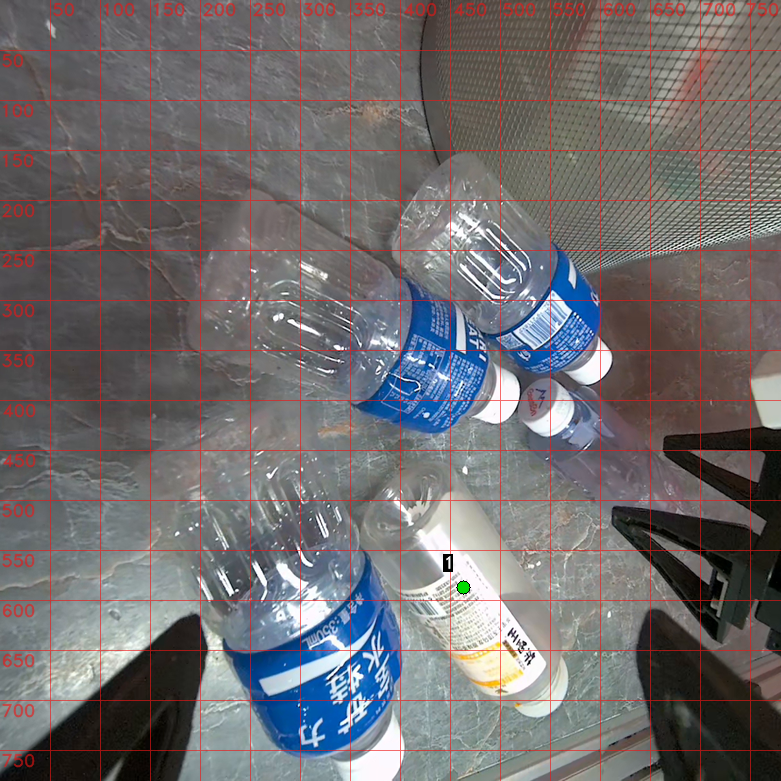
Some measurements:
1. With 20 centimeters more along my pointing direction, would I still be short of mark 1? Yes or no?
no
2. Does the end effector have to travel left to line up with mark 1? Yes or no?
no
